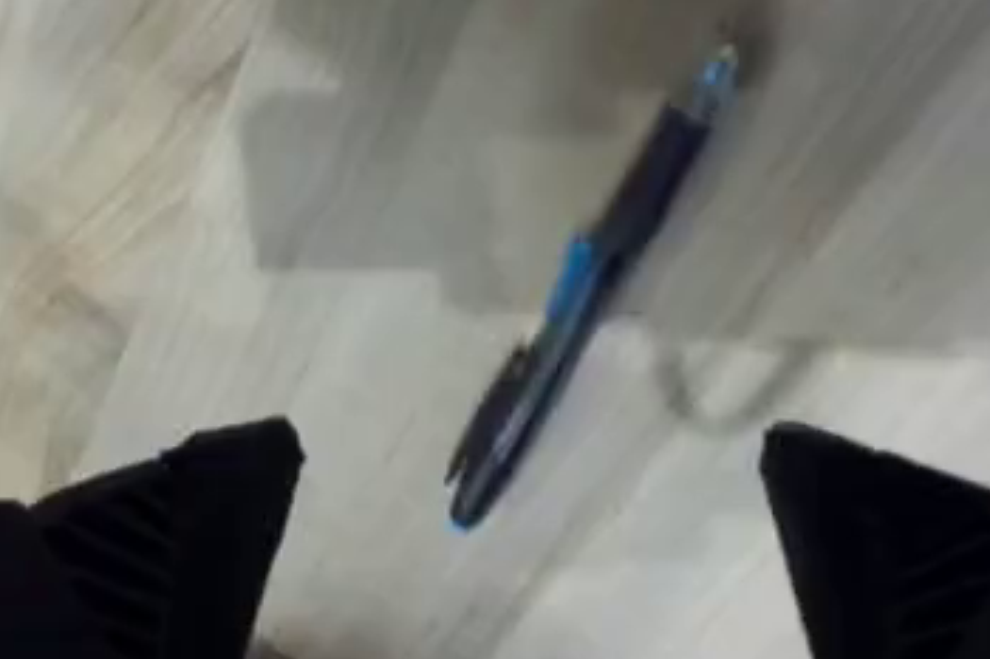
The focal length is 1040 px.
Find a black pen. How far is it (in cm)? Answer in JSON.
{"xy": [609, 247], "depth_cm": 24.0}
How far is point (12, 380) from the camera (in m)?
0.291
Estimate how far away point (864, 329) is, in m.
0.247
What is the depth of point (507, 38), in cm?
22.5
